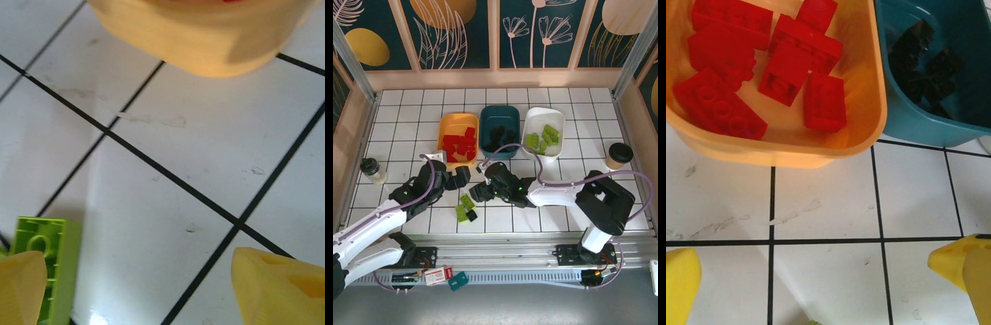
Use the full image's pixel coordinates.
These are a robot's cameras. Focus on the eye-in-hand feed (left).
<question>How deep is the lime brick at column 67, row 265 relative to the fingertips, in the gripper's pointing direction?
A. 39 millimetres
B. 10 millimetres
C. 19 millimetres</question>
<answer>A. 39 millimetres</answer>
<question>How much should the claw move across and up or down to aim at the lime brick at column 67, row 265?
A. 37 millimetres to the left; 42 millimetres up
B. 37 millimetres to the right; 42 millimetres up
C. 37 millimetres to the left; 42 millimetres down
D. 37 millimetres to the right; 42 millimetres down</question>
<answer>C. 37 millimetres to the left; 42 millimetres down</answer>
